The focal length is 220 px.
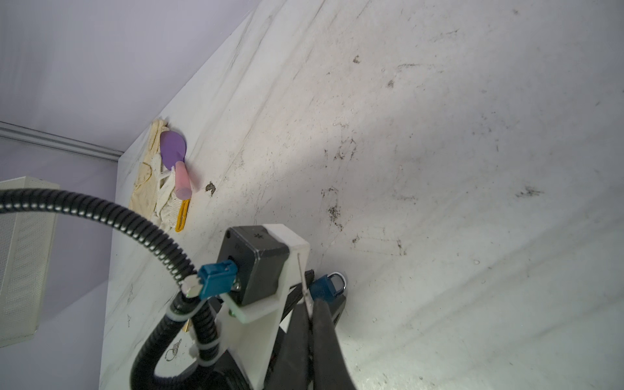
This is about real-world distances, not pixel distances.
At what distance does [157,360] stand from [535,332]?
236 millimetres

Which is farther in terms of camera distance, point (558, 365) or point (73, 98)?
point (73, 98)

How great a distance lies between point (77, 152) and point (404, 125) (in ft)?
3.130

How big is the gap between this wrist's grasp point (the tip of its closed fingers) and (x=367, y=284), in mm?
136

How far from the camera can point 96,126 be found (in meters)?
0.642

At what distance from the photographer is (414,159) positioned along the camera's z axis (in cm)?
20.4

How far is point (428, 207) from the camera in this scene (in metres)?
0.192

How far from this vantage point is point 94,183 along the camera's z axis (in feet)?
2.314

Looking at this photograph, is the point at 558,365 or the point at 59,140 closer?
the point at 558,365

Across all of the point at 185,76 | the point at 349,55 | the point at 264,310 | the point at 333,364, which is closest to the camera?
the point at 333,364

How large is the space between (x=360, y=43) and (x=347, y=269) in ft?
0.789

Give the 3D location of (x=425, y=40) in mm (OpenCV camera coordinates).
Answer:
(115, -136, 214)

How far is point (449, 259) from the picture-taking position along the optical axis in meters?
0.178

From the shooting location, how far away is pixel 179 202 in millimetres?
431

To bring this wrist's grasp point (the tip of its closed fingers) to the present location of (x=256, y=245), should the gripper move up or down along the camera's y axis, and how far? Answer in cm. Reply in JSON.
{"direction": "up", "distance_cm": 2.3}

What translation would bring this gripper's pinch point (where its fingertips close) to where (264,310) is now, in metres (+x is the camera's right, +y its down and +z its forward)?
(-0.023, 0.012, 0.025)

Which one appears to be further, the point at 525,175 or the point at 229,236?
the point at 525,175

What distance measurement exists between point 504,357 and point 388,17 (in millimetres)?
304

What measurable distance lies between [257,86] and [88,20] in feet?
1.137

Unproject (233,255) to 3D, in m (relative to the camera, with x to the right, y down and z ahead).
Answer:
(-0.041, 0.035, 0.121)

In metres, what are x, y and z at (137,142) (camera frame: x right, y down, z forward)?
(-0.513, -0.131, 0.658)

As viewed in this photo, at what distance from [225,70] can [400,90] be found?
34.7cm

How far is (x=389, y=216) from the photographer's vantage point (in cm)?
21.0

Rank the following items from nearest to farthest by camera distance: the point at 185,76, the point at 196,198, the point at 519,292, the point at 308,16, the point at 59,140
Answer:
the point at 519,292 < the point at 308,16 < the point at 196,198 < the point at 185,76 < the point at 59,140

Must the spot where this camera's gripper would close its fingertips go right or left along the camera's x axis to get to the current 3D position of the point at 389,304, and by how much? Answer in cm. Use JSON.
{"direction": "right", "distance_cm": 7.4}

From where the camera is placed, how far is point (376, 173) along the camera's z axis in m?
0.223

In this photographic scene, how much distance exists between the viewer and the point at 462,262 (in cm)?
17.3
